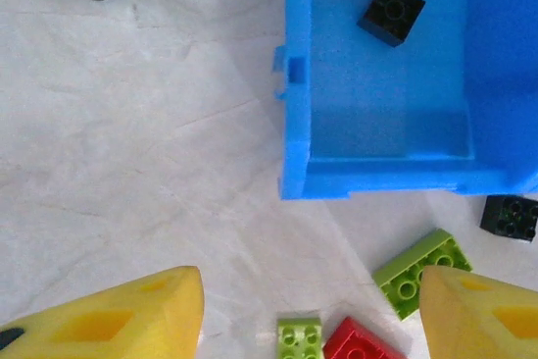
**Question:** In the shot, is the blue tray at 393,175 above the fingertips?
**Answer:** Yes

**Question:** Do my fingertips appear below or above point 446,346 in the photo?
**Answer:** Above

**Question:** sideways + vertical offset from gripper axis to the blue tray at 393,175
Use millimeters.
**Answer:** Right 50 millimeters; down 46 millimeters

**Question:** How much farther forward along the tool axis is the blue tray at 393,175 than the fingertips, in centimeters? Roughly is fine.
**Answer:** 13 centimeters

